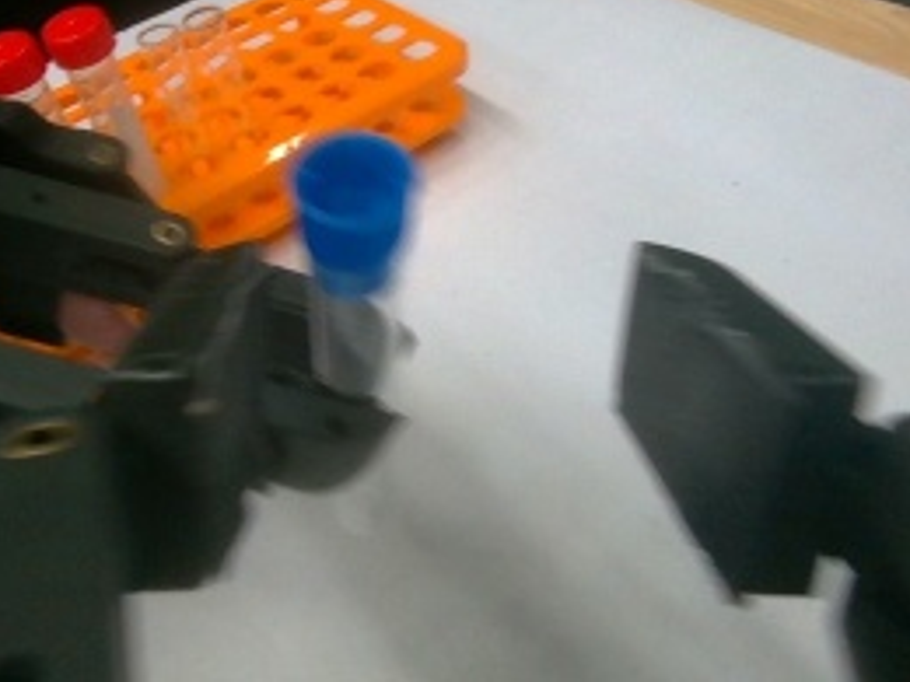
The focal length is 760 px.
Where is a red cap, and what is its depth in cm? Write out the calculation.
Pixel: (78, 26)
Endpoints: (49, 52), (109, 22)
Size in the image = sqrt((109 - 49)^2 + (52 - 22)^2) = 67 px
Physical size ≈ 2.0 cm
Depth = focal length * physical size / size in the image = 760 * 2.0 / 67 = 22.7 cm
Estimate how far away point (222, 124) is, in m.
0.320
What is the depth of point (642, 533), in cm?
22.5
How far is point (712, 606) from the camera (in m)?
0.208
